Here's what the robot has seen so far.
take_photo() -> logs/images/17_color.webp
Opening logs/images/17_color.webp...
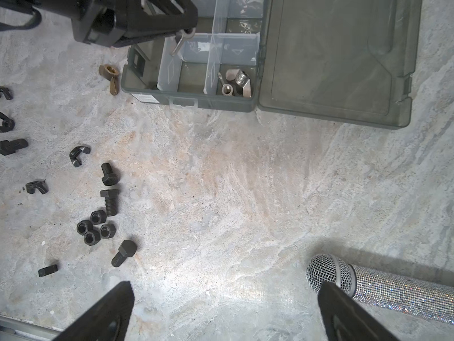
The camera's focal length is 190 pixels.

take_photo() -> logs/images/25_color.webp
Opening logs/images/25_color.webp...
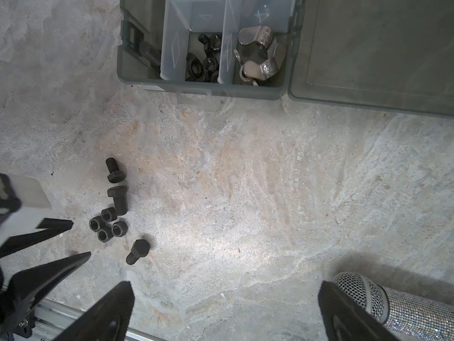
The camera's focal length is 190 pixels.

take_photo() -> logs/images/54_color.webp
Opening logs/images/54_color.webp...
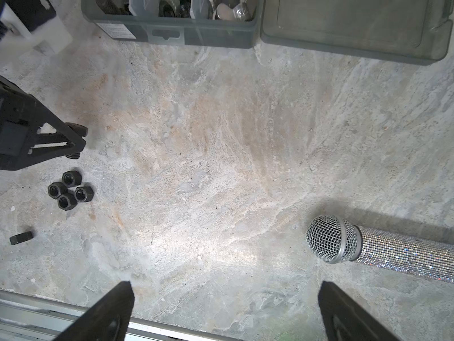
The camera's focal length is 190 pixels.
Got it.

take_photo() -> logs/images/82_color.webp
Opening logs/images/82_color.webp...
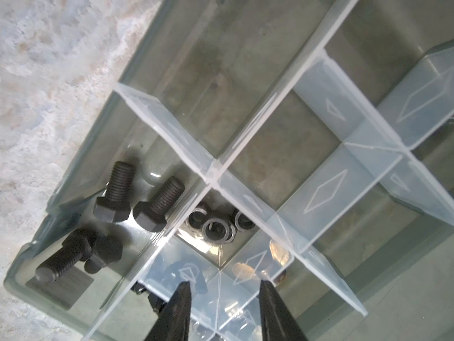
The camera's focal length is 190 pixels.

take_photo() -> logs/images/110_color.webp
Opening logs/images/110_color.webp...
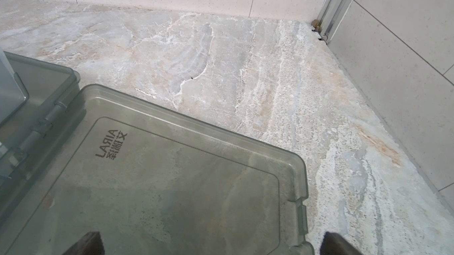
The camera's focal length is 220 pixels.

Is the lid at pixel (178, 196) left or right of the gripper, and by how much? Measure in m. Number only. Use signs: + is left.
0.024

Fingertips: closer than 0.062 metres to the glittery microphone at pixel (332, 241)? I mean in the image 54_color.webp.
no

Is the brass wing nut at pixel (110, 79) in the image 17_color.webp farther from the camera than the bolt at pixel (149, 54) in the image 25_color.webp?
yes

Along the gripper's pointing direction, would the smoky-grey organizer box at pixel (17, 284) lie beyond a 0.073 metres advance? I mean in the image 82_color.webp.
no

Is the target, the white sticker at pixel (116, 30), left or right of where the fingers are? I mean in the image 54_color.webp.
left

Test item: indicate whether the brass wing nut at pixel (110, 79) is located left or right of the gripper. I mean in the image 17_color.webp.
left

